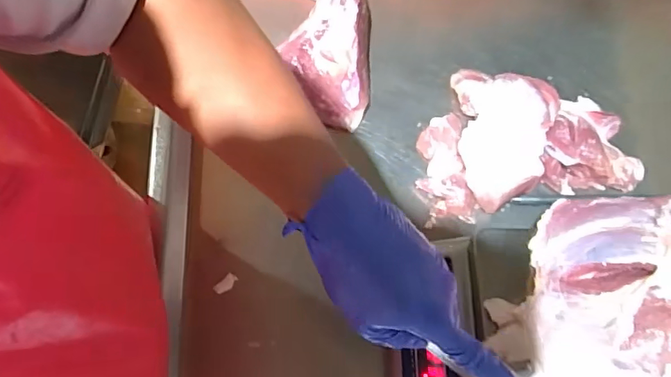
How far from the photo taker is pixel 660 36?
0.727m

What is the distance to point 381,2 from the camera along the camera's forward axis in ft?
2.276

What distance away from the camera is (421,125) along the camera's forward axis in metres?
0.618

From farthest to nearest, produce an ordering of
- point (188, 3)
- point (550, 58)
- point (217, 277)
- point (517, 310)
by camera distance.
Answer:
point (550, 58)
point (217, 277)
point (517, 310)
point (188, 3)

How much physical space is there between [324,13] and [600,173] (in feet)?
1.259

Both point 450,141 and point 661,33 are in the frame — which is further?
point 661,33

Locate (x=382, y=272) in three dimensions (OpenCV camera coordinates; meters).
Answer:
(0.030, 0.053, 0.302)

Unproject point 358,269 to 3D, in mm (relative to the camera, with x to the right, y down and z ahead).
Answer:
(14, 50, 300)

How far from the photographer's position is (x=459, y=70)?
0.646 metres

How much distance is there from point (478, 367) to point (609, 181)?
37.3 centimetres

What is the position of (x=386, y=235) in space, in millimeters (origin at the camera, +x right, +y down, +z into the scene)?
(32, 30, 306)

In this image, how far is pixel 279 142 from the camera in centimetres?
29.1

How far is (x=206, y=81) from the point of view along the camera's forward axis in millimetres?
296

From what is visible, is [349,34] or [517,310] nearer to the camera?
[517,310]

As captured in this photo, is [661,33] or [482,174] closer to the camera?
[482,174]

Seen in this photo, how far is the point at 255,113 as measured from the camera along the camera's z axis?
295 mm

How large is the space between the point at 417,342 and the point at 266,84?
204 mm

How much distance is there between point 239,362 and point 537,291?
37.0 cm

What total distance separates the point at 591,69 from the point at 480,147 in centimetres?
21.8

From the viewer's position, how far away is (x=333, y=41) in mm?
591

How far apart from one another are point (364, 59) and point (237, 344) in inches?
15.75

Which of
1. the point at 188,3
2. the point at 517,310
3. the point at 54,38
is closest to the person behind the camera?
the point at 54,38

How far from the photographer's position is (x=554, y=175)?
588 mm
